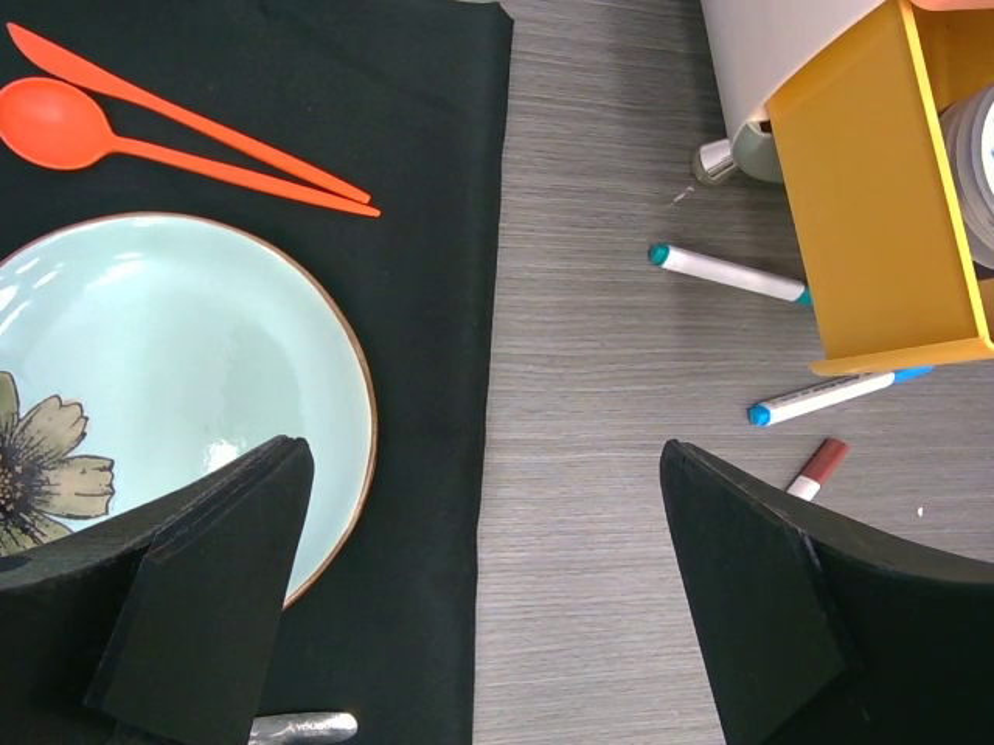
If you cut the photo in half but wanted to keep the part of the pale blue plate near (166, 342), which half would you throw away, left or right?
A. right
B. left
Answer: A
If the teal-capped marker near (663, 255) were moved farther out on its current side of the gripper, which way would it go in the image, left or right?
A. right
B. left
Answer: A
